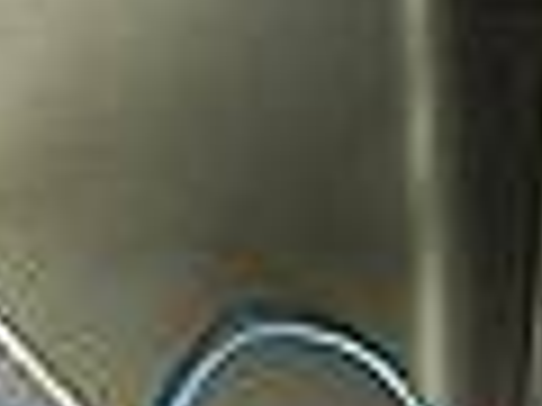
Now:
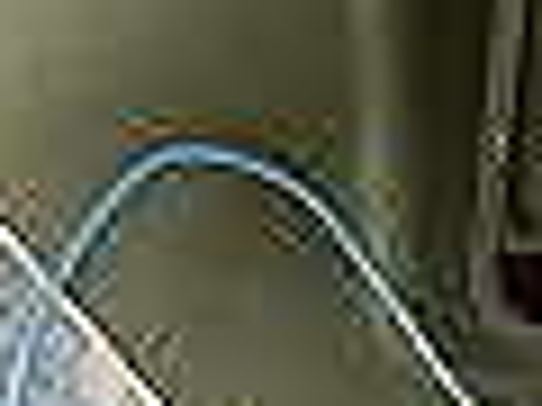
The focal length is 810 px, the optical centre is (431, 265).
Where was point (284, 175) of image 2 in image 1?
[345, 339]
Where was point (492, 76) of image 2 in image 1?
out of view
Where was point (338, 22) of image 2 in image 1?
[394, 191]
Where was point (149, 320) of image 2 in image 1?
out of view
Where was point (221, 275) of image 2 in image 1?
out of view
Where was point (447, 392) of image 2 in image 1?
out of view
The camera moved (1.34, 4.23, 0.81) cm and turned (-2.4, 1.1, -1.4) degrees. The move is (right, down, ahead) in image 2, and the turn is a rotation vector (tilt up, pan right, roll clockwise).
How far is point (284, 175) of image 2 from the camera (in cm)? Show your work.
Same point in image 1: (345, 339)
Lens distortion: small
Corrected for the turn = (345, 339) rotated by (2.4, -1.1, 1.4) degrees = (328, 303)
Disparity in y = 303 − 175 = 128 px
Pixels from centre = 303 − 265 = 38 px
Depth = (focal length × move down − pixels from centre × move ahead) ÷ disparity = (810 × 4.23 − 38 × 0.81) ÷ 128 = (3426.3 − 30.78) ÷ 128 = 3395.52 ÷ 128 = 26.5 cm
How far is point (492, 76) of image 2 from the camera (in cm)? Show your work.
Same point in image 1: out of view, so can't triangulate
Estimated depth ≈ 25.5 cm
